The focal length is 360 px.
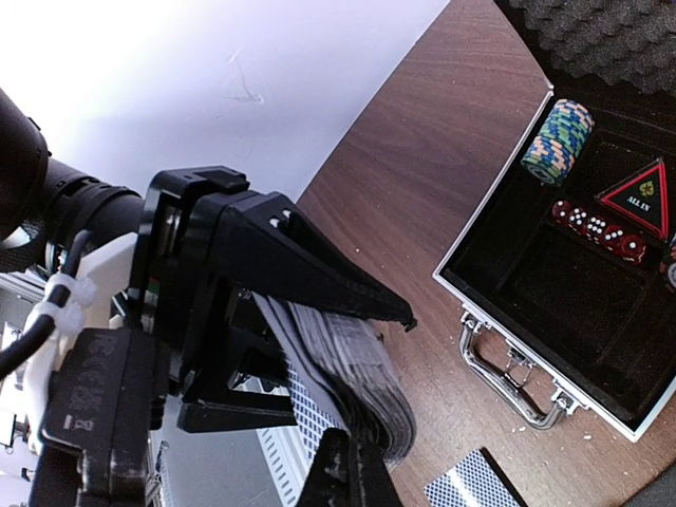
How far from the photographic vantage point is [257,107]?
1.769 ft

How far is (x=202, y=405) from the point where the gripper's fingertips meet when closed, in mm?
62

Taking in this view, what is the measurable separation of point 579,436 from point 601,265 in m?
0.122

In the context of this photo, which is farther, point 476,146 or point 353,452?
point 476,146

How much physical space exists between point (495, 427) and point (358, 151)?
401mm

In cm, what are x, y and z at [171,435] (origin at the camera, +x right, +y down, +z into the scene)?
(-34.8, 37.4, 60.5)

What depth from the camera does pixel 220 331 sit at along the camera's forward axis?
0.160 m

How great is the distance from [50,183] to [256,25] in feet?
1.557

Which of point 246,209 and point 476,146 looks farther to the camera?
point 476,146

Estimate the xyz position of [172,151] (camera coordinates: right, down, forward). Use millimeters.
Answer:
(-280, -163, 530)

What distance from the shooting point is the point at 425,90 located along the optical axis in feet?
1.484

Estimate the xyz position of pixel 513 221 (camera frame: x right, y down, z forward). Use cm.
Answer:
(14.1, -2.5, 27.3)

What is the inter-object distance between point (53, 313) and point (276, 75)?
1.794ft

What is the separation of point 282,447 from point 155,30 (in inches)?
23.61

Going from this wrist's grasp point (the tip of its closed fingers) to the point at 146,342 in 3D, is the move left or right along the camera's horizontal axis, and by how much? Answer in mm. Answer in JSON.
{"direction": "left", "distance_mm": 49}

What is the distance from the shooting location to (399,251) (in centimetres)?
37.6

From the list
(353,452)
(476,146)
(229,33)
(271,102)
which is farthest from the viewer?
(271,102)

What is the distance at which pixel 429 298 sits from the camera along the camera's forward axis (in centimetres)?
32.7

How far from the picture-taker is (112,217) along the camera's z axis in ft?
0.390

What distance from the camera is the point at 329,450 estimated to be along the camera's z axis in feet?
0.253

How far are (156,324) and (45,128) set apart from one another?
572 mm

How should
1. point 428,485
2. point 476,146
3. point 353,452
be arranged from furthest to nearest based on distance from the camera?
point 476,146 > point 428,485 > point 353,452

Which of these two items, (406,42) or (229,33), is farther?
(406,42)

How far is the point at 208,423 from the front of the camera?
0.410ft

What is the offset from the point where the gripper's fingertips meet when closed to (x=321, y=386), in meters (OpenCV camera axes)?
(-0.007, -0.018, 0.001)

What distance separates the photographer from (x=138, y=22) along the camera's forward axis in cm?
39.7

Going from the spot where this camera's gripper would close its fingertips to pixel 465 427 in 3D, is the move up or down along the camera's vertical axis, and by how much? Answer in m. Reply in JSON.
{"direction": "down", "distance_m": 0.085}
